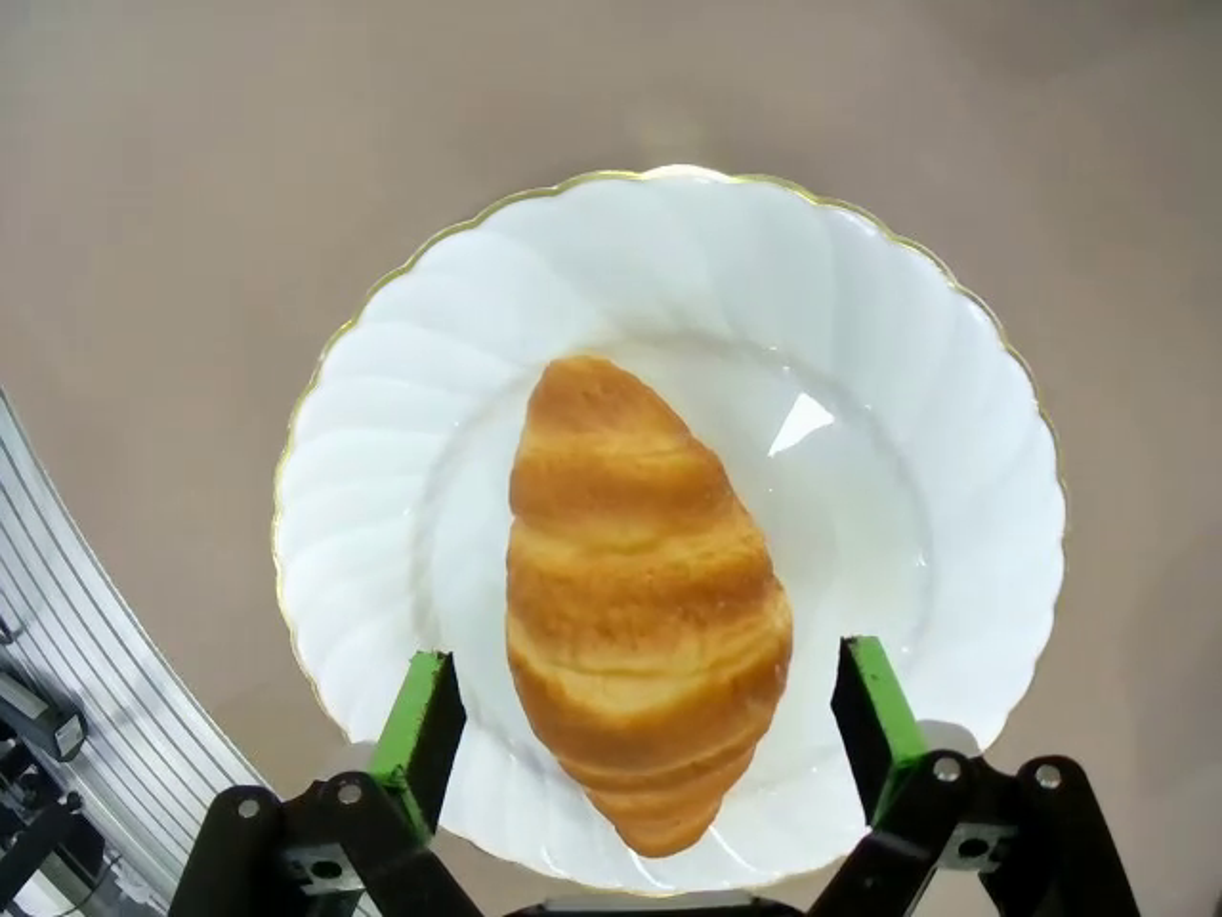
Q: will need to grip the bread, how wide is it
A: 6.6 cm
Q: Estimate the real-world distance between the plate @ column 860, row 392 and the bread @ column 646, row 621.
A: 7.5 cm
